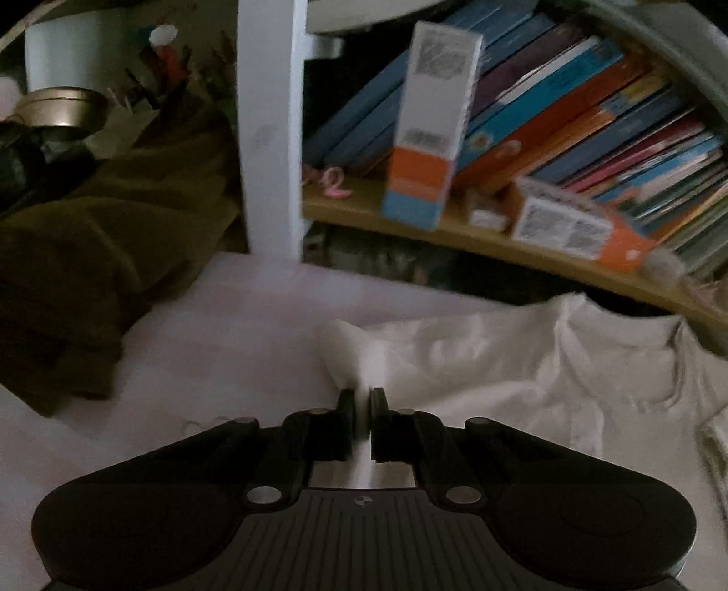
(1) Give me the depth of the point at (110,343). Reply in plain English.
Solution: Looking through the camera, the point at (110,343) is about 163 millimetres away.
(2) How far away does the point at (139,62) sit from the point where this was shot? Reply in plain English.
Solution: In this image, the depth of the point at (139,62) is roughly 286 millimetres.
(3) I want to know how far the point at (287,513) is from the camera. Reply in plain English.
Solution: The distance between the camera and the point at (287,513) comes out to 55 millimetres.
(4) What's the distance to the point at (151,291) from the camera position? Reply in plain English.
Solution: The point at (151,291) appears at a camera distance of 190 millimetres.
(5) What's the z-distance of the point at (305,240) from the camera? Reply in plain English.
Solution: Along the camera's viewing axis, the point at (305,240) is 276 millimetres out.
(6) What's the depth to the point at (601,69)? Reply in plain English.
Solution: The camera is separated from the point at (601,69) by 177 millimetres.
(7) Tell me the distance between the camera and the point at (150,299). Reply in plain English.
Solution: Looking through the camera, the point at (150,299) is about 196 millimetres away.
